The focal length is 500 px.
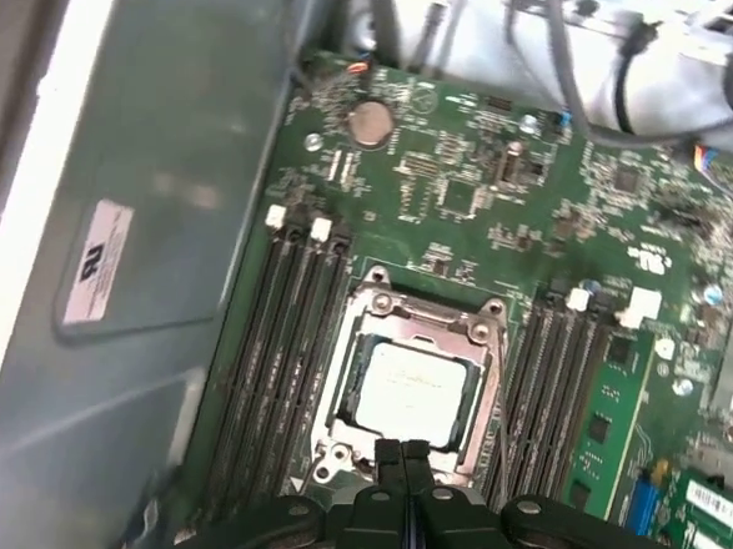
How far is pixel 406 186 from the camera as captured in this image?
0.231 metres

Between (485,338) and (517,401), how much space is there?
0.033 meters

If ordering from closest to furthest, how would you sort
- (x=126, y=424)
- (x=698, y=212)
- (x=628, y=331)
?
(x=126, y=424)
(x=628, y=331)
(x=698, y=212)

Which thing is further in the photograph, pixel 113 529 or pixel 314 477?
pixel 314 477

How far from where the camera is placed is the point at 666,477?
210 mm

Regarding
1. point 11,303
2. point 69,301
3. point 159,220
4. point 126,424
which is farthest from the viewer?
point 126,424

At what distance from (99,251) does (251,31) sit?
0.100 metres

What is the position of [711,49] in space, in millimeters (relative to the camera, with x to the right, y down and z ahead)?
(175, -114, 246)

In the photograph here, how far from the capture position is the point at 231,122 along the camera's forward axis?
7.11 inches

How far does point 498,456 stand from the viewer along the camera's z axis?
224 millimetres

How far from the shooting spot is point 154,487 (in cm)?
21.5

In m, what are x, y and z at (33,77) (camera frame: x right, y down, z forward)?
(-0.056, -0.033, 0.083)

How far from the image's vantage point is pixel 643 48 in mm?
235

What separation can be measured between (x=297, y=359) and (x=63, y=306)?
12.5 centimetres

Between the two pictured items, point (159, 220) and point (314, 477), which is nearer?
point (159, 220)

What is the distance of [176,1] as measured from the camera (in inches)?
4.81

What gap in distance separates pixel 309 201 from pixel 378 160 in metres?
0.038

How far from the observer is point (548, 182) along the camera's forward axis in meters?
0.230

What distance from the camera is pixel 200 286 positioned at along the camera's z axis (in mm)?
195

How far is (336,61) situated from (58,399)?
0.601 feet

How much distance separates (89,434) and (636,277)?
0.742 ft

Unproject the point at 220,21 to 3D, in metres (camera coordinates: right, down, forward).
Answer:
(-0.044, -0.077, 0.149)

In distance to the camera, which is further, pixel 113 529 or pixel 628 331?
pixel 628 331
